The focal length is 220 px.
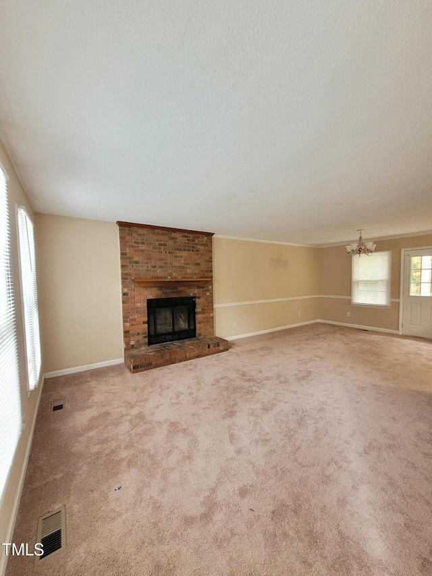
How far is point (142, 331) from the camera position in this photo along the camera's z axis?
4.04 m

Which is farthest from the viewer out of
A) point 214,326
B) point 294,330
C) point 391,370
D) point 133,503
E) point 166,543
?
point 294,330

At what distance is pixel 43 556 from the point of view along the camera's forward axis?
1188mm

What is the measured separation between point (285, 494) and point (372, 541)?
1.57ft

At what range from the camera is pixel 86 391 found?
2.93 metres

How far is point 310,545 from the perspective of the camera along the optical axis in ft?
3.97

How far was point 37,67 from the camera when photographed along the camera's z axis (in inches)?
39.4

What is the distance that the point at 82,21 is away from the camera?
0.82 metres

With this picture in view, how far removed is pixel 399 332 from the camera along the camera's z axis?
5500 mm

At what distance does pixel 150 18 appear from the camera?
81 centimetres

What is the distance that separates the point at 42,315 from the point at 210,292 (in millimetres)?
2928

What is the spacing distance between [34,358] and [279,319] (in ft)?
17.5

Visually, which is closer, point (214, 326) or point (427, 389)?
point (427, 389)

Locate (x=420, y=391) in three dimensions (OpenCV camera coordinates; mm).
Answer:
(2528, 1283, 2768)

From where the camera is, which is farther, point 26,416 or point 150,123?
point 26,416

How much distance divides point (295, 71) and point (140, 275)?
3.55 meters

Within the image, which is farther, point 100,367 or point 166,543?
point 100,367

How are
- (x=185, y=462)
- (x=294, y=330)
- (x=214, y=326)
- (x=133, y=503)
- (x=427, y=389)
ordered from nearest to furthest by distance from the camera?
(x=133, y=503) < (x=185, y=462) < (x=427, y=389) < (x=214, y=326) < (x=294, y=330)

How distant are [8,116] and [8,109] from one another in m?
0.07

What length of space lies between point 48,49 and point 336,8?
1.12 meters

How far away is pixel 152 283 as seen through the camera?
400 cm

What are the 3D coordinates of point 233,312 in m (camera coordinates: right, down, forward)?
(0.41, 0.59, 5.31)

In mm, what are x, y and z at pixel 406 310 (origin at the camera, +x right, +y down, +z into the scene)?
(4563, 533, 5367)
